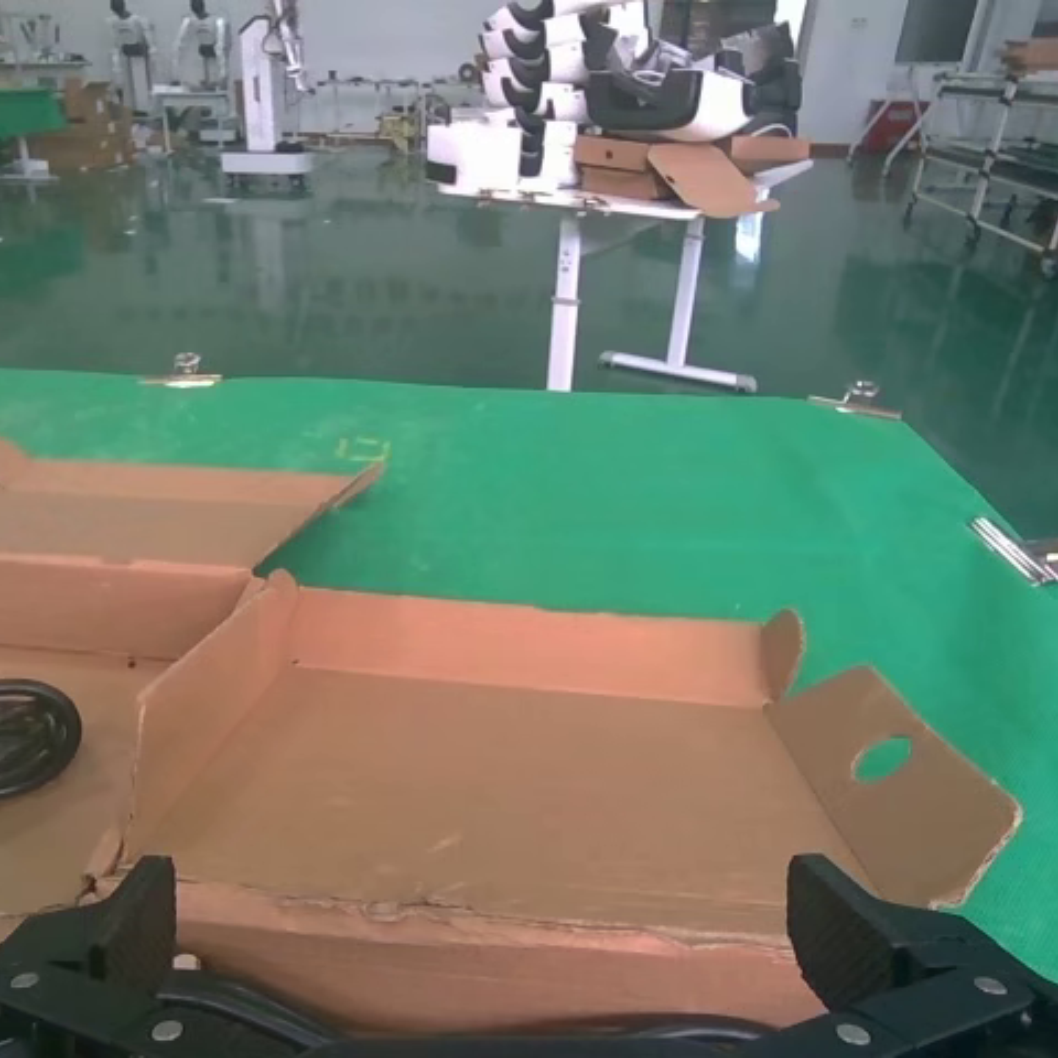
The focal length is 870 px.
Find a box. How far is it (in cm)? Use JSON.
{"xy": [444, 816], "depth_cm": 30.6}
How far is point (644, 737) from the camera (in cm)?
36.1
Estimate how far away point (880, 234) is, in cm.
421.3
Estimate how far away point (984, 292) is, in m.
3.468
